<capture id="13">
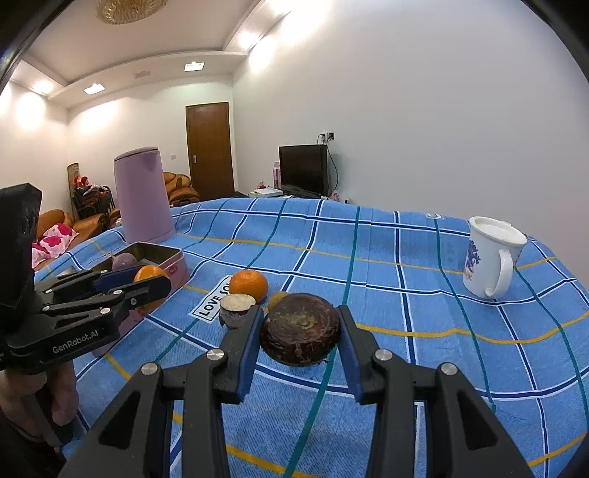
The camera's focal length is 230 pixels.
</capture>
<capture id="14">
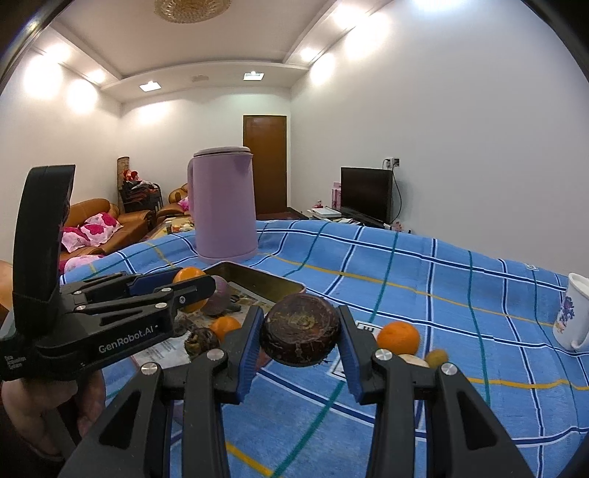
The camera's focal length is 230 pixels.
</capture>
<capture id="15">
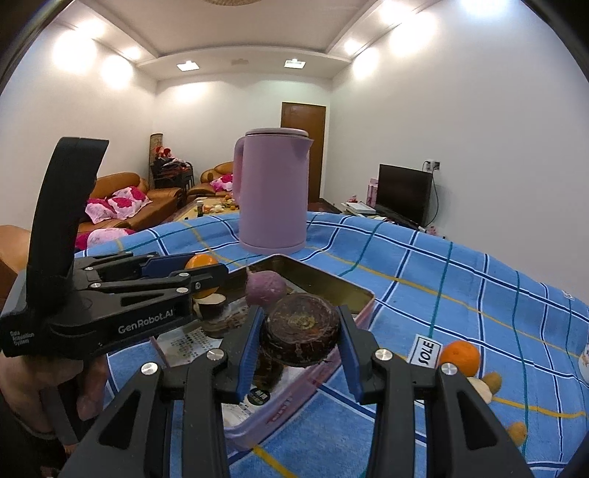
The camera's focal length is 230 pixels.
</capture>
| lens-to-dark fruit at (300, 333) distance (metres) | 0.1 |
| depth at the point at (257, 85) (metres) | 3.5 |
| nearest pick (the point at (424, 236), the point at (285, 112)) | point at (424, 236) |
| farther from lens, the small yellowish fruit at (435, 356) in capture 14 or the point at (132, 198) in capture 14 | point at (132, 198) in capture 14 |
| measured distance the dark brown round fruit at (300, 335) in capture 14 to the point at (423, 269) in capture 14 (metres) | 0.3 |
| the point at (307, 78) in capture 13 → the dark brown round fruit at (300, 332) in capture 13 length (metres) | 2.4 |
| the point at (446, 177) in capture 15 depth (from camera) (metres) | 1.4 |
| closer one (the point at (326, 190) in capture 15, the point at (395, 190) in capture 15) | point at (395, 190) in capture 15 |
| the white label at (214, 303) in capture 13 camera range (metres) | 0.3 |
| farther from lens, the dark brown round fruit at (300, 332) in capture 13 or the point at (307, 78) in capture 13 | point at (307, 78) in capture 13 |
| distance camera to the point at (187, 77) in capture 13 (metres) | 3.1 |
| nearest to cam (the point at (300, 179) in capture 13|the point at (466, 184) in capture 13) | point at (466, 184) in capture 13 |
